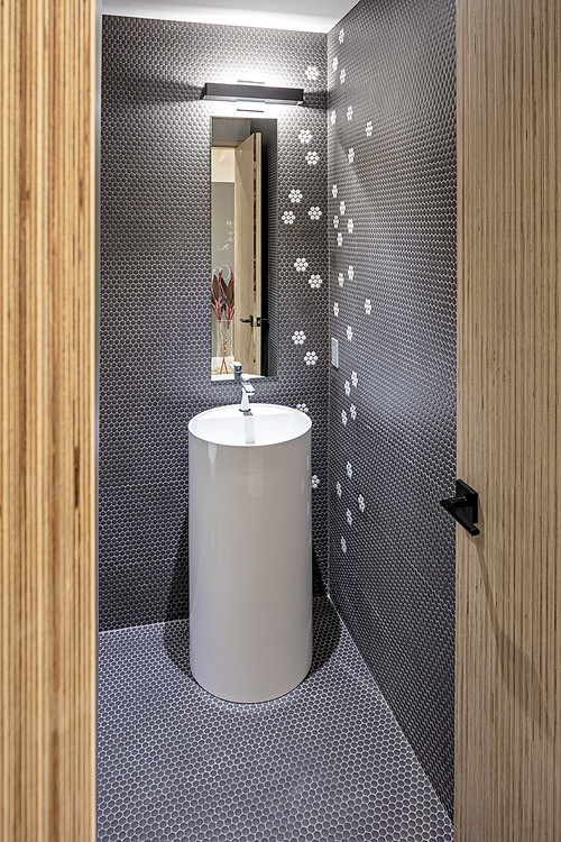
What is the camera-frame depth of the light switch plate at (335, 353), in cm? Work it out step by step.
Edges: (334, 338), (334, 367)
True size across the view ≈ 12.2 cm
Size in pixels = 367 − 338 = 29 px
Focal length ≈ 660 px
Depth = focal length × true size ÷ size in pixels = 660 × 12.2 ÷ 29 = 277.7 cm
